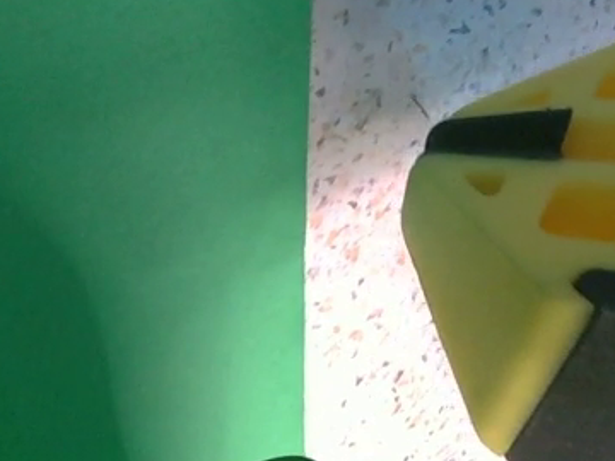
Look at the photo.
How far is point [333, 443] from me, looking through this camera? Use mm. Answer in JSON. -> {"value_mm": 151}
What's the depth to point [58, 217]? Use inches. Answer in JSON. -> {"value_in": 3.8}
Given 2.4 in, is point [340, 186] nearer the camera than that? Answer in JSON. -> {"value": false}
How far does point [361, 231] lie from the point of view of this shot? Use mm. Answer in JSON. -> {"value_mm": 134}
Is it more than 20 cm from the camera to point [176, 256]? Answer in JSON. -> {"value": false}
